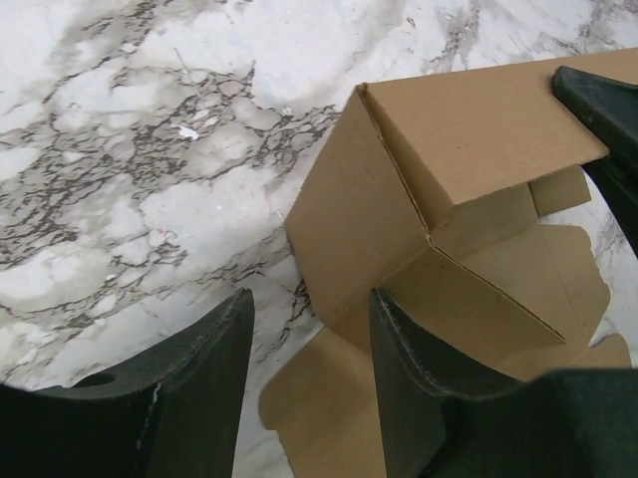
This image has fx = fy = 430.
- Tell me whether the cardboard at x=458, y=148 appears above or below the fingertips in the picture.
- above
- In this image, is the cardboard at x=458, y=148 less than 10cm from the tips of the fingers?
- yes
